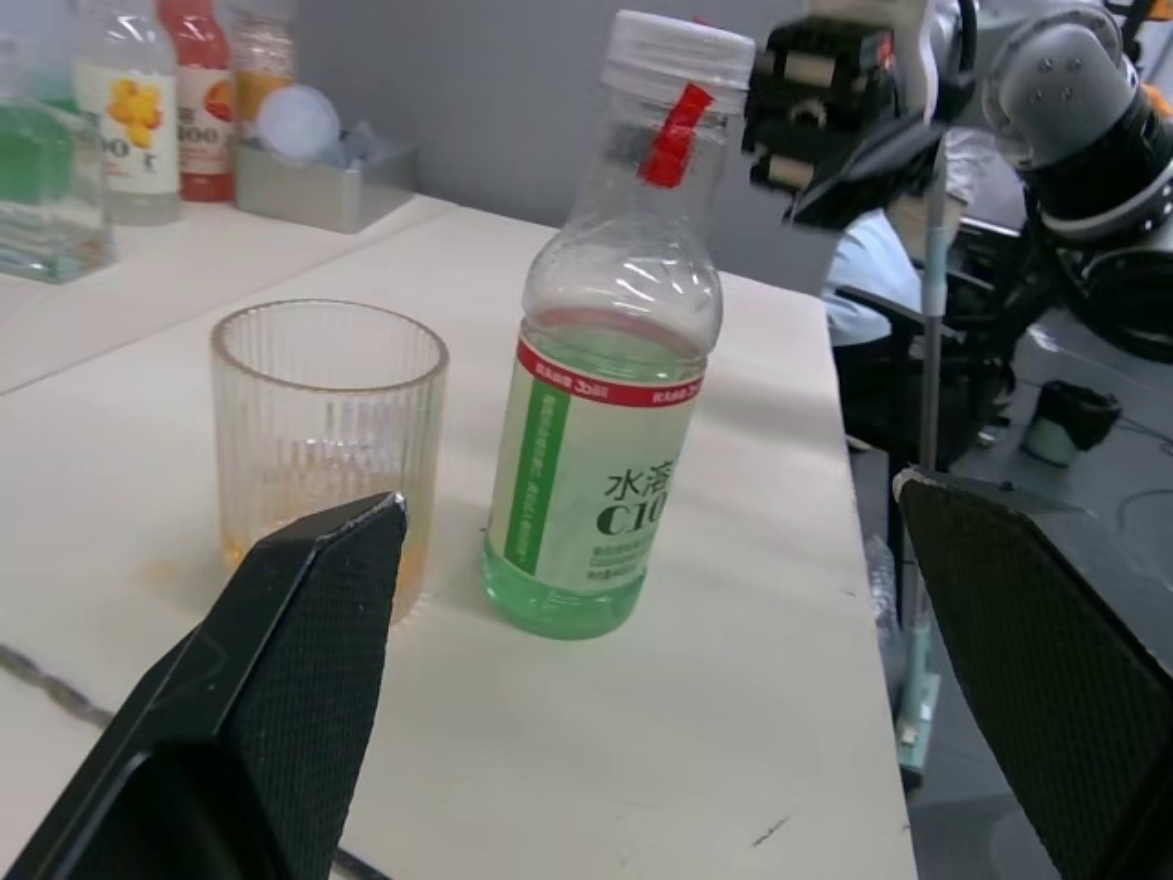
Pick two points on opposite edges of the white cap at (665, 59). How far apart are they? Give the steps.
True size ~ 3.8 cm
Edges: (609, 48), (747, 77)
Size in the image = sqrt((747 - 609)**2 + (77 - 48)**2) = 141 px
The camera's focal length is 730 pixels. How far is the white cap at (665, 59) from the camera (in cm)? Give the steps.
Depth = focal length * true size / size in the image = 730 * 3.8 / 141 = 19.7 cm
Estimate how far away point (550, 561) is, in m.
0.243
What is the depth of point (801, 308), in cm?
67.4
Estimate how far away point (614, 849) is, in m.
0.191
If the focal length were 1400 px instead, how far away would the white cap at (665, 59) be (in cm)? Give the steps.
Depth = focal length * true size / size in the image = 1400 * 3.8 / 141 = 37.7 cm
